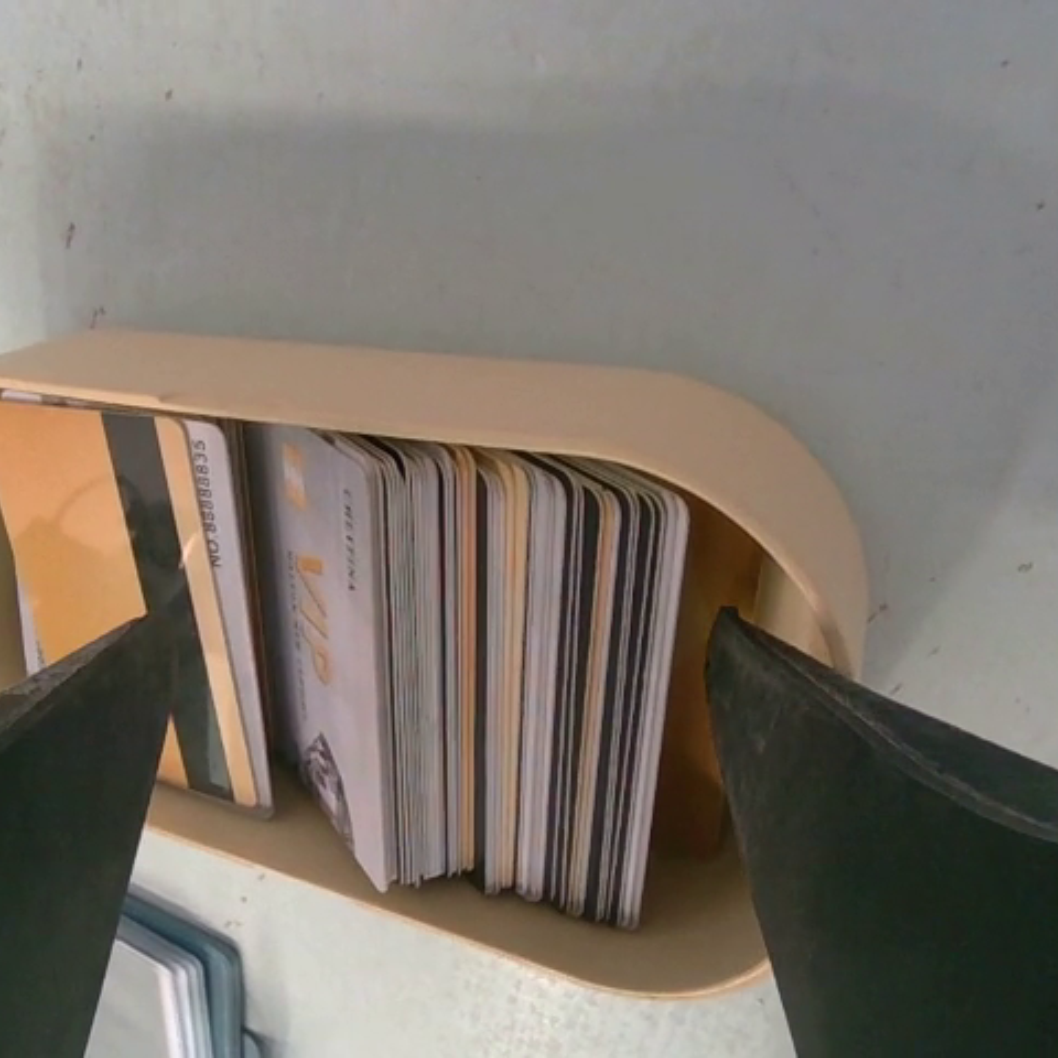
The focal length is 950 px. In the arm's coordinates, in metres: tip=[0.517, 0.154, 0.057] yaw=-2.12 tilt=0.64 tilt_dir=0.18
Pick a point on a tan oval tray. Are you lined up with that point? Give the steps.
Tan oval tray: at (195, 384)
Going straight down, the gripper lands at: (441, 632)
Offset right in the picture: about -0.046 m
Offset up in the picture: about 0.034 m
Picture right, in the arm's axes = (cos(yaw), sin(yaw)) = (cos(-2.12), sin(-2.12)) = (-0.522, -0.853)
Picture up, in the arm's axes = (-sin(yaw), cos(yaw)) = (0.853, -0.522)
Move = offset right * picture right + offset up * picture up = -0.046 * (-0.522, -0.853) + 0.034 * (0.853, -0.522) = (0.053, 0.021) m
Target = tip + move = (0.517, 0.154) + (0.053, 0.021) = (0.570, 0.175) m
Length of the move = sqrt(0.053^2 + 0.021^2) = 0.057 m
Lined up (within 0.02 m)? 0.057 >= 0.02, so no
